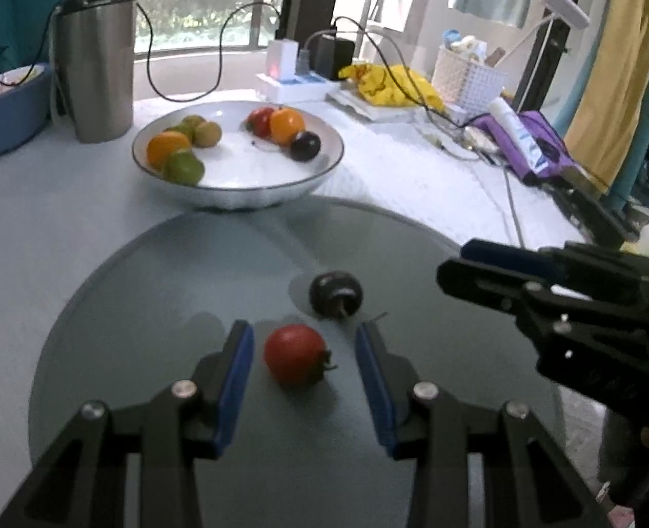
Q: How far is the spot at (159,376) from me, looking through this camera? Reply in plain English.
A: From the lens, the spot at (159,376) is about 12.7 cm away.
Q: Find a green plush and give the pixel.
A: I can't see the green plush here.
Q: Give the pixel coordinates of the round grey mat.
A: (161,322)
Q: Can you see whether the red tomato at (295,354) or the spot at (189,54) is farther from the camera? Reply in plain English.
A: Of the red tomato at (295,354) and the spot at (189,54), the camera is farther from the spot at (189,54).
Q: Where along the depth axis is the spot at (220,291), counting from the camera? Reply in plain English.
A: In this image, the depth of the spot at (220,291) is roughly 16.8 cm.
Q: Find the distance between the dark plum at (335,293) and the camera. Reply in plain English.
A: The distance between the lens and the dark plum at (335,293) is 15.6 cm.
